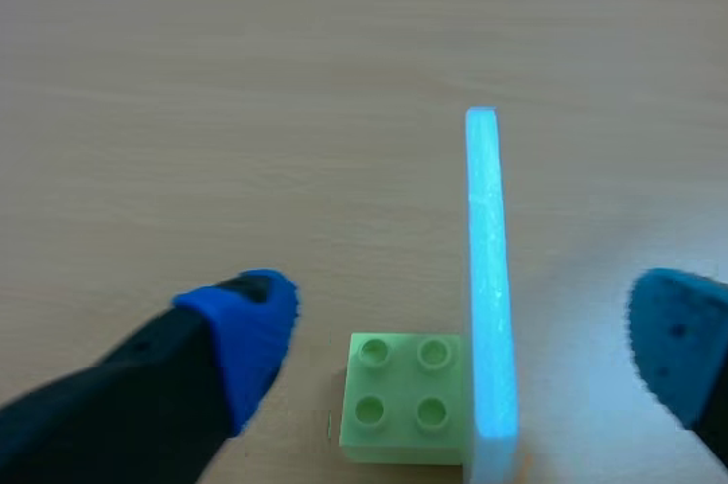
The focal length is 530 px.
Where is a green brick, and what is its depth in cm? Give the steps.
Location: (404, 406)
Edge pixels: (401, 463), (405, 334)
Size in pixels = √((405 - 401)² + (463 - 334)²) = 129 px
Real size ≈ 3.3 cm
Depth = focal length · real size / size in pixels = 530 · 3.3 / 129 = 13.6 cm
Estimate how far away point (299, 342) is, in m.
0.165
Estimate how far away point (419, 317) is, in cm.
17.0
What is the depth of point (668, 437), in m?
0.153
